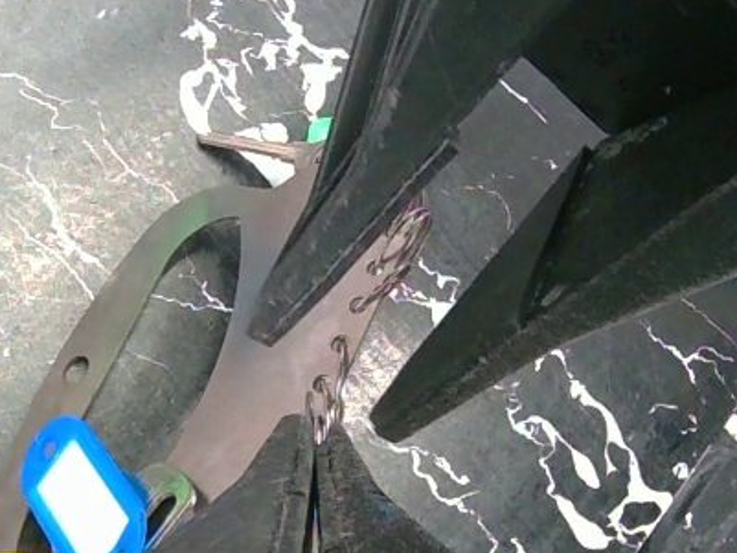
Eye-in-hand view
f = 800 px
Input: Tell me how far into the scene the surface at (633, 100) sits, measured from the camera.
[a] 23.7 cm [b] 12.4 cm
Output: b
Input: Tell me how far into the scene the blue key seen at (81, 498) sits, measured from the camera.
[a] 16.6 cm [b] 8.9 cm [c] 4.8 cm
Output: a
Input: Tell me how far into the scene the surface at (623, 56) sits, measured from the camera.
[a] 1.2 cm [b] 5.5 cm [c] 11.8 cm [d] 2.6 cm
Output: c
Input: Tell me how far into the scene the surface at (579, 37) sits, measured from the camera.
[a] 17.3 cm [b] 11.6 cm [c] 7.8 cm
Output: b
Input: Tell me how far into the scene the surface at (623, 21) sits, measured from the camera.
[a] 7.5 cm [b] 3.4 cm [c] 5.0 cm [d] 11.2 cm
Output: d
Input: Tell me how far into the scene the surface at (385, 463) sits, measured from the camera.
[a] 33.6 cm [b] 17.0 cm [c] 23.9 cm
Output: c
